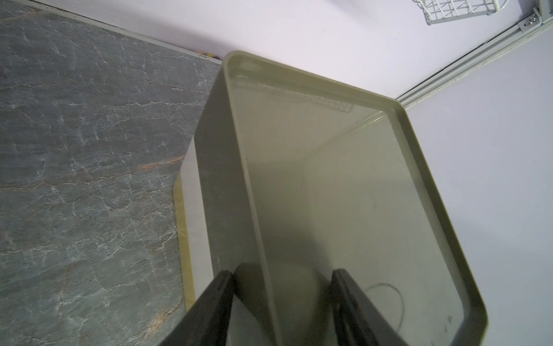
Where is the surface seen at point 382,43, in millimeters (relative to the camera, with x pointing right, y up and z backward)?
(246, 278, -454)

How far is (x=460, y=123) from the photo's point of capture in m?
0.577

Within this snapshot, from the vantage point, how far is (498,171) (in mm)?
515

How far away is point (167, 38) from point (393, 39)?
18.75 inches

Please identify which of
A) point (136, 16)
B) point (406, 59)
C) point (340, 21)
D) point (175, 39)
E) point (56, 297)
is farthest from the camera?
point (406, 59)

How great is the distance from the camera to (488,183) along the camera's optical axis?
20.84 inches

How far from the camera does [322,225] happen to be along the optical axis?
4.46 inches

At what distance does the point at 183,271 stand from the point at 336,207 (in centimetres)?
21.1

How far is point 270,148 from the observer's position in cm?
11.0

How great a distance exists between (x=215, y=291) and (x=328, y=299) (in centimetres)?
6.2

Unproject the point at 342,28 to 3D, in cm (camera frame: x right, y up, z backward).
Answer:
(13.3, 27.0, -39.4)

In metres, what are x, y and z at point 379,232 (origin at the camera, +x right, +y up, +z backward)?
(0.072, -0.041, -0.135)

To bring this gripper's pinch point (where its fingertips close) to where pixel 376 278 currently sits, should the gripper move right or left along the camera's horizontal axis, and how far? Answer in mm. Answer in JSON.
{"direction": "right", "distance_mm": 62}

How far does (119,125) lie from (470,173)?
822 mm

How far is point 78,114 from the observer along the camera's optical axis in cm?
22.6

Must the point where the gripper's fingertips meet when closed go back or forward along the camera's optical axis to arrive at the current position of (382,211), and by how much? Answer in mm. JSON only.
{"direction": "forward", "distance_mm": 49}

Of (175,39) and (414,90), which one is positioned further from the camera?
(414,90)

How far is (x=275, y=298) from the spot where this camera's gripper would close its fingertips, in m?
0.007

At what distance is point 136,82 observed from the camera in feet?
0.893

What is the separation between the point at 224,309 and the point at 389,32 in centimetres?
55.7

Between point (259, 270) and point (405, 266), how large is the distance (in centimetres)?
12.1

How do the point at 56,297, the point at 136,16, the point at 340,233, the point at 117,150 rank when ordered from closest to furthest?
the point at 340,233, the point at 56,297, the point at 117,150, the point at 136,16

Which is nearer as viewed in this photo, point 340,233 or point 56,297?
point 340,233

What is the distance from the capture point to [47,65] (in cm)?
22.4

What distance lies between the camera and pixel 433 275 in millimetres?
153

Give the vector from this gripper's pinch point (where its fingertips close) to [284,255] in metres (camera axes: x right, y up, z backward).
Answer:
(0.003, 0.010, -0.005)

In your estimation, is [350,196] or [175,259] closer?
[350,196]
